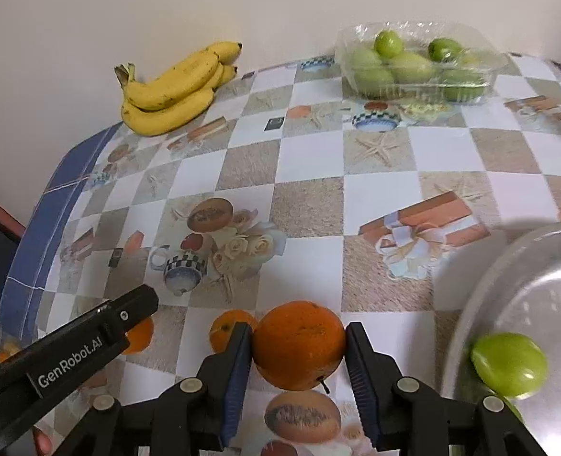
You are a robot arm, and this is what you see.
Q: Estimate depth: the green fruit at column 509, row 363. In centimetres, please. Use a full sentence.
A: In this image, the depth of the green fruit at column 509, row 363 is roughly 11.5 cm.
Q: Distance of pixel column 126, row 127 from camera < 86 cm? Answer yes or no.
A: yes
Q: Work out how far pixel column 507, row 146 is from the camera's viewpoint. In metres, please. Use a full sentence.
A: The distance between the lens and pixel column 507, row 146 is 0.216 m.
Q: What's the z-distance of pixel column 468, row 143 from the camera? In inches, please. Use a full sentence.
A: From the lens, pixel column 468, row 143 is about 9.1 in away.
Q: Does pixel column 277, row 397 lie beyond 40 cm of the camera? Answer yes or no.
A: no
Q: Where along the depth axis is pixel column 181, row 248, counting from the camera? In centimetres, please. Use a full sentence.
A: The range from the camera to pixel column 181, row 248 is 27.7 cm.
